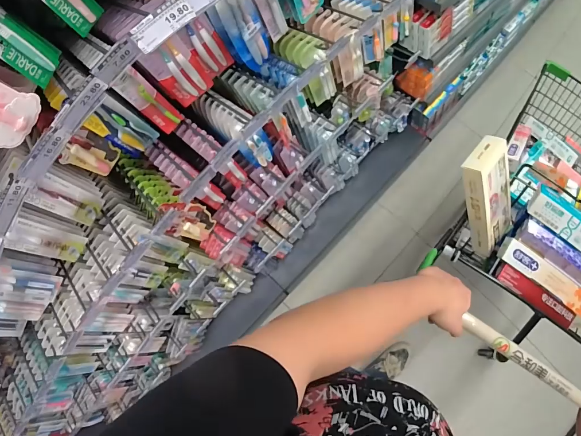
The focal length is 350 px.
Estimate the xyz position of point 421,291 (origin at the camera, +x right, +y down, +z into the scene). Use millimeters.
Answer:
(175, 95, 441)

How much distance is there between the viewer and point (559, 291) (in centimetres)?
51.5

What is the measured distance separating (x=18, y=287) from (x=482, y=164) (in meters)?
0.858

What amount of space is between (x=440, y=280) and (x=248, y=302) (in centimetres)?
87.7

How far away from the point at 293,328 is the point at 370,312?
0.094 meters

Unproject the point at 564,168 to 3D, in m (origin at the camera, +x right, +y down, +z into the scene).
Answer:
(0.843, -0.185, 0.846)

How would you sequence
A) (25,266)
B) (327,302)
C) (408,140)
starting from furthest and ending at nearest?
1. (408,140)
2. (25,266)
3. (327,302)

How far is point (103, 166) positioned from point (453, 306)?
0.660 m

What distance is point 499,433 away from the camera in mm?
1047

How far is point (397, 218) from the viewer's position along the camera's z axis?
1405 mm

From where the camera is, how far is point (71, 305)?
686 millimetres

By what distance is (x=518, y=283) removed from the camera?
56.6 cm

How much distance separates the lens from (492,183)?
576mm

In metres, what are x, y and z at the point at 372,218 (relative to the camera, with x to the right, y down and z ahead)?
(0.334, -0.001, 1.420)

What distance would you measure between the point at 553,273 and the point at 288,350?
0.534 m

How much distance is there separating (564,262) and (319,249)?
94.9 cm

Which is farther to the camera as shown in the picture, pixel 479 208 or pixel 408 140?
pixel 408 140

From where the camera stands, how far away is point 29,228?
47.6 cm

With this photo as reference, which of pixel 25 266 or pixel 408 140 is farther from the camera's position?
pixel 408 140

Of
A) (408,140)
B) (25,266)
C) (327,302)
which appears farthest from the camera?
(408,140)

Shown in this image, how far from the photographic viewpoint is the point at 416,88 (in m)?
1.139

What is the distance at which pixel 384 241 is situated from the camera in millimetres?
1368
